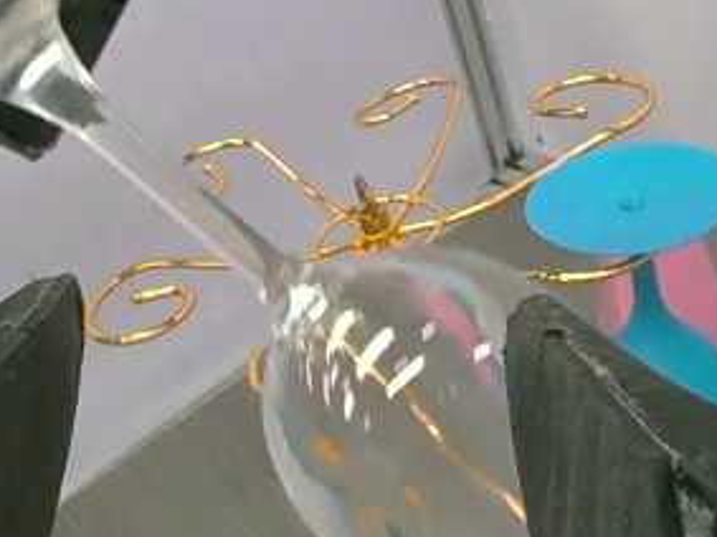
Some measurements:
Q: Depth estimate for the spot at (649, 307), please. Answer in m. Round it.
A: 0.42
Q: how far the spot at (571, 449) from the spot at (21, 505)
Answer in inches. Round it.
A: 2
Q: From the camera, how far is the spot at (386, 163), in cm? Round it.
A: 109
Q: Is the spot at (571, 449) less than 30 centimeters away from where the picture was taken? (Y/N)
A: Y
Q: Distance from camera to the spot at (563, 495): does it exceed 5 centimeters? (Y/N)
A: Y
